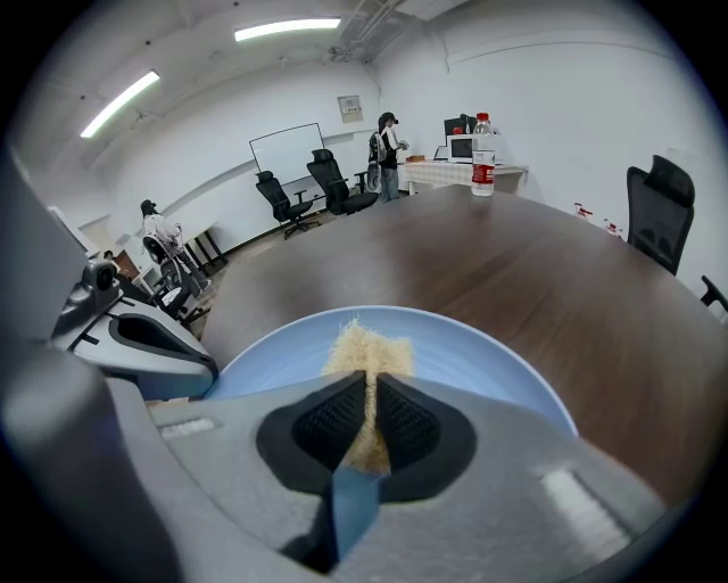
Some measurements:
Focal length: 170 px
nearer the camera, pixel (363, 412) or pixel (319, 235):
pixel (363, 412)
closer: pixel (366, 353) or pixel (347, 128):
pixel (366, 353)
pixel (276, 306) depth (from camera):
21.5 cm
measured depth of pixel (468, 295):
16.7 cm
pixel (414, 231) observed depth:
30.1 cm
